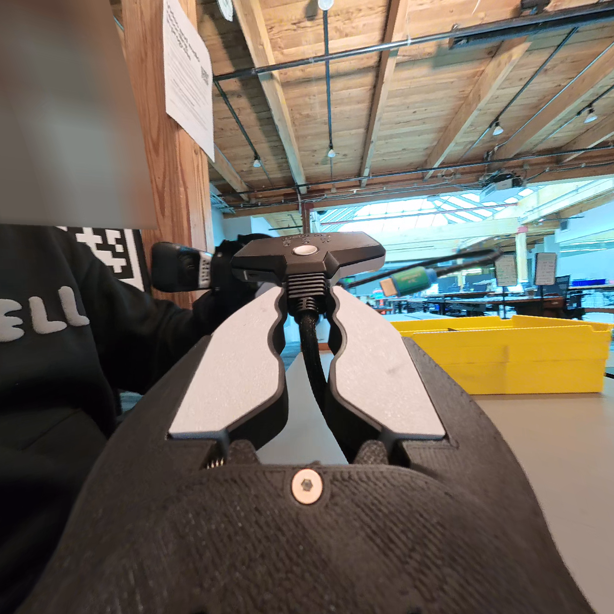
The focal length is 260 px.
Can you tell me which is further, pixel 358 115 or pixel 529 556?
pixel 358 115

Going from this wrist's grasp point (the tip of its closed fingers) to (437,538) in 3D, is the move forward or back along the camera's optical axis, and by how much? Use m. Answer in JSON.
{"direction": "back", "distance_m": 0.101}

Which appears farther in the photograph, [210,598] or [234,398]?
[234,398]

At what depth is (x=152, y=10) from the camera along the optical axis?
2.672 feet

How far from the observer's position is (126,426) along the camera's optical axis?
64mm

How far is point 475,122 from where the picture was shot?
3.885 m

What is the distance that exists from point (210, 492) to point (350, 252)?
13.9cm

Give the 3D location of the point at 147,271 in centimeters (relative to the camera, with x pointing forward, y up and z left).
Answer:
(79.3, 10.8, 49.1)

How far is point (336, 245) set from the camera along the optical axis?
6.53 inches

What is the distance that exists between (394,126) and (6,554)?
490.2cm

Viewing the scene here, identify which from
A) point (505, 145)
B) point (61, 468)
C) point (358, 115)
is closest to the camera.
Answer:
point (61, 468)

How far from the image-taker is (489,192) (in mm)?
4634

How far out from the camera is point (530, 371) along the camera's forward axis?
383mm

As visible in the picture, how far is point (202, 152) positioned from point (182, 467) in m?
1.130

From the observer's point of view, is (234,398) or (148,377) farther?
(148,377)

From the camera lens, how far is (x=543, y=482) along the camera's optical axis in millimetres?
213

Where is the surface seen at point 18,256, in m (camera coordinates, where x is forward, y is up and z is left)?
(0.274, 0.054, 0.308)

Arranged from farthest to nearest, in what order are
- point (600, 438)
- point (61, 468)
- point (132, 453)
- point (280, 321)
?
point (600, 438) > point (61, 468) > point (280, 321) > point (132, 453)

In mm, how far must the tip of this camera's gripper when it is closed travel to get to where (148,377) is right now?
376

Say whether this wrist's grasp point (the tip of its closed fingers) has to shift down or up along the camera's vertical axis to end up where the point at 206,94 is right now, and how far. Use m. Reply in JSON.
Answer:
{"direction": "up", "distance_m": 0.810}

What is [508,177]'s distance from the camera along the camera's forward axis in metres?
4.451

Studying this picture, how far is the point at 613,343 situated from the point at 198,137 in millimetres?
5481

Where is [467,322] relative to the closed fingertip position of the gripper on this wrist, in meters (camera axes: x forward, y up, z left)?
(0.435, -0.044, -0.361)

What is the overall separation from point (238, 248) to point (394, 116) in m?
4.460

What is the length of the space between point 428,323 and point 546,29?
10.636 ft

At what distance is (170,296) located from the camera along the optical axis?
0.853 meters

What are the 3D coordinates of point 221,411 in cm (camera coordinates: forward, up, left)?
(6.8, -2.7, 2.3)
